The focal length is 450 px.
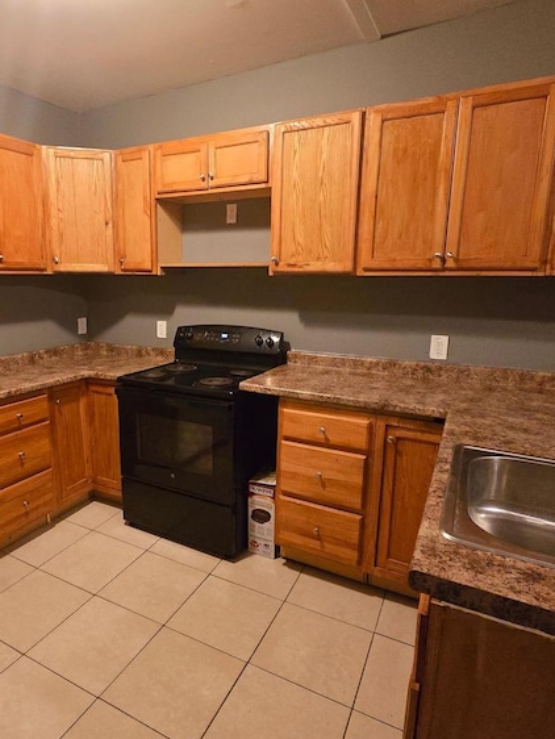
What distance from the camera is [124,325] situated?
3.17m

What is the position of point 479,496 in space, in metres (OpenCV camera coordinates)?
(0.55, 0.36, 1.34)

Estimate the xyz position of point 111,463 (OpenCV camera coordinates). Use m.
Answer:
(-1.06, 0.59, 2.69)

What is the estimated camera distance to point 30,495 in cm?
232

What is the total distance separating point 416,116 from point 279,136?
63 centimetres

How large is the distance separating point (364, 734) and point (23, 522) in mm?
1878

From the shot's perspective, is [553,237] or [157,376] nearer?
[553,237]

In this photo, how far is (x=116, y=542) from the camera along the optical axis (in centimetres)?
241

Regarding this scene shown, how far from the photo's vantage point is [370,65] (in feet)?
7.57

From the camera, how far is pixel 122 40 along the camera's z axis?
214cm

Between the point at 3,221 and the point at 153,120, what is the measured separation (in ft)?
3.95

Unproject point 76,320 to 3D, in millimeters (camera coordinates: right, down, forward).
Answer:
(-1544, -376, 3214)

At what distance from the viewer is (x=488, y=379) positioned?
7.59 feet

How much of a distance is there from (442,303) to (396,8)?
1334mm

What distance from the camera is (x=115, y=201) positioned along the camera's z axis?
2677mm

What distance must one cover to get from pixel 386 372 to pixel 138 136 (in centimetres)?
224

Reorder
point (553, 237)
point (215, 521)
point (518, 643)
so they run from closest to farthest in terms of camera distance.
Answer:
point (518, 643) → point (553, 237) → point (215, 521)

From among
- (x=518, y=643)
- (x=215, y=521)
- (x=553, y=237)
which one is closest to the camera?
(x=518, y=643)

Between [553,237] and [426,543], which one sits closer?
[426,543]

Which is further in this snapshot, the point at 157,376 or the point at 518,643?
the point at 157,376

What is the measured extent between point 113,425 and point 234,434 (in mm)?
903

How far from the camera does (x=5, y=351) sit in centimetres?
267

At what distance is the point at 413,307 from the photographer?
7.93ft
